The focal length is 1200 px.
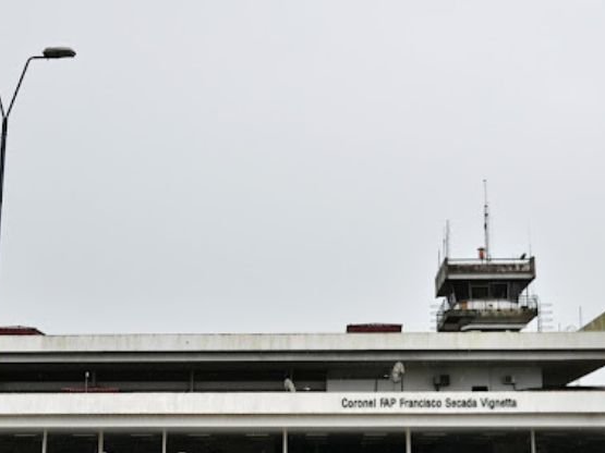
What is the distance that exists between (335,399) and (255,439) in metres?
5.13

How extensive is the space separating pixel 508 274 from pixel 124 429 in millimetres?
26952

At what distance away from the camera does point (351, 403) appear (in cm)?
5050

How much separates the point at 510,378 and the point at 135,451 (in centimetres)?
1796

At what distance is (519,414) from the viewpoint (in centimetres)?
5022

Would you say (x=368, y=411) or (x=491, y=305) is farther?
(x=491, y=305)

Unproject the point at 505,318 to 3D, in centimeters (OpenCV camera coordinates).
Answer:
(1156, 525, 6847)

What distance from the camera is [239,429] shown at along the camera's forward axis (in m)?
51.1

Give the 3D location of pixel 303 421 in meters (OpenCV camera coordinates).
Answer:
(0.04, 8.26, 50.51)

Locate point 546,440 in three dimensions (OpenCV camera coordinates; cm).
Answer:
(1070, 939, 5270)

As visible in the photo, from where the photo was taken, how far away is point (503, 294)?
69.2 meters

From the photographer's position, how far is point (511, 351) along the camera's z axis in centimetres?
5505

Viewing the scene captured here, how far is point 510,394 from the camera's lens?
165 feet

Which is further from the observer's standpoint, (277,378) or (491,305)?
(491,305)

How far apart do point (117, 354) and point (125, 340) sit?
773 mm

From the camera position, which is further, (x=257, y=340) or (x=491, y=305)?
(x=491, y=305)

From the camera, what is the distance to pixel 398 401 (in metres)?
50.2

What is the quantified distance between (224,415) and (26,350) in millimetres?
11002

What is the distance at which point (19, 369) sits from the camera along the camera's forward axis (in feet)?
187

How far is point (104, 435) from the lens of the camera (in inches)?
2074

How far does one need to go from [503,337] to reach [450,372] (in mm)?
3571
